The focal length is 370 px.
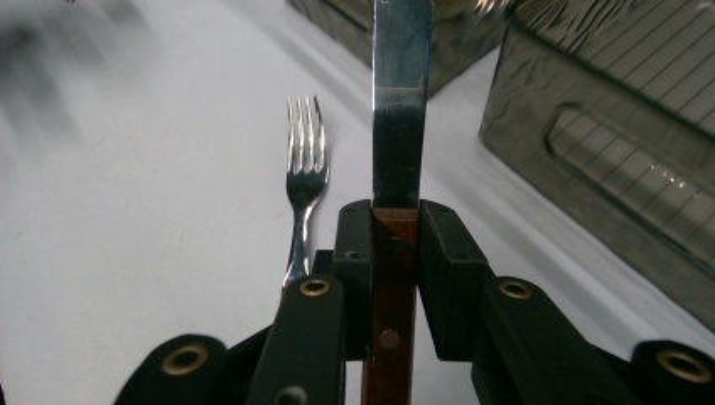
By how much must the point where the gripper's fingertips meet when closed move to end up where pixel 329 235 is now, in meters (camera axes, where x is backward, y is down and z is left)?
(-0.076, 0.010, 0.023)

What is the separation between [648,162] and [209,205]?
0.658ft

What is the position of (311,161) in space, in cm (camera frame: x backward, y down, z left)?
(-21.0, -2.4, 2.6)

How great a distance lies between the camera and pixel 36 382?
0.591ft

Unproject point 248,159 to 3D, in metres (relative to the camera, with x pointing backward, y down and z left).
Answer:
(-0.217, -0.026, 0.064)

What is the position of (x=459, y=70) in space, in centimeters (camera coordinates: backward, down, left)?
(-21.2, -7.7, -5.9)

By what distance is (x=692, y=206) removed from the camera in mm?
115

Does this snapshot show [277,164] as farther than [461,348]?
Yes

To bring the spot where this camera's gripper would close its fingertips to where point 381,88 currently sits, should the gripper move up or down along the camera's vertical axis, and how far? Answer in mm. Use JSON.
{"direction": "up", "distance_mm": 32}

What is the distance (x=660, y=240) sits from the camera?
0.440ft

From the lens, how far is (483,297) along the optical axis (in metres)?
0.069

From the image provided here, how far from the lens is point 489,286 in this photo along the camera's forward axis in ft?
0.224

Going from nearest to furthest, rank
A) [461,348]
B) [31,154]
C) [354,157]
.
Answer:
1. [461,348]
2. [354,157]
3. [31,154]

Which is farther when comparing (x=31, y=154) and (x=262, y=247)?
(x=31, y=154)

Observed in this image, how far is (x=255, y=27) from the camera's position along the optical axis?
267 mm

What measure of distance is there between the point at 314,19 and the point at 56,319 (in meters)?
0.235

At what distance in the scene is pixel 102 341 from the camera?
0.603 feet

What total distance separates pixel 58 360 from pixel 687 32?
0.378m

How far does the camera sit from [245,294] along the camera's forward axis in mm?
182

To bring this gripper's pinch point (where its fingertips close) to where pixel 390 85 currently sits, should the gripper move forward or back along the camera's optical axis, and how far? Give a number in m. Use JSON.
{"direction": "back", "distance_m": 0.032}

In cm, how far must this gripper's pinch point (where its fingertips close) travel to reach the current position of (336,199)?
8.7

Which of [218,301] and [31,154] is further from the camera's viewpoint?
[31,154]

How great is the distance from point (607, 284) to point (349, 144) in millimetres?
142

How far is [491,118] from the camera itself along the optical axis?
17.3 cm

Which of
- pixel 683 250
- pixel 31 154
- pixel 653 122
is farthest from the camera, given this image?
pixel 31 154

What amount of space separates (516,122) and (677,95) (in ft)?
0.343

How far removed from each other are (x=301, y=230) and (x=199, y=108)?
11.9cm
